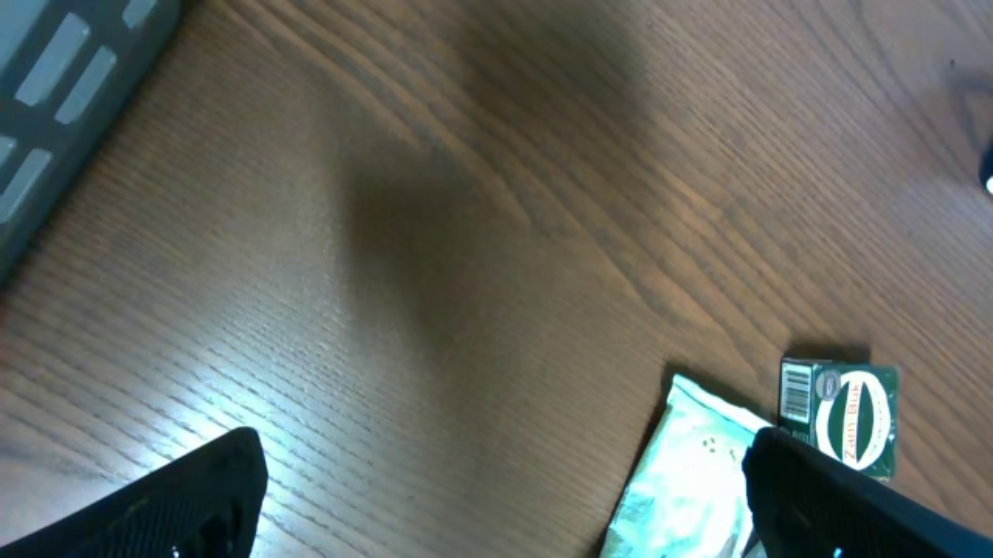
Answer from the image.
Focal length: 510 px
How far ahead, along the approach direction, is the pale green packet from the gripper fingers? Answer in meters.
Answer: 0.096
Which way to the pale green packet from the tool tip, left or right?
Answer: right
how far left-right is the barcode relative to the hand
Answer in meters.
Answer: right 0.165
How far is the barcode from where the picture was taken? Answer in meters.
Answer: 0.280
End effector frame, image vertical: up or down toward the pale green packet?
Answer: down
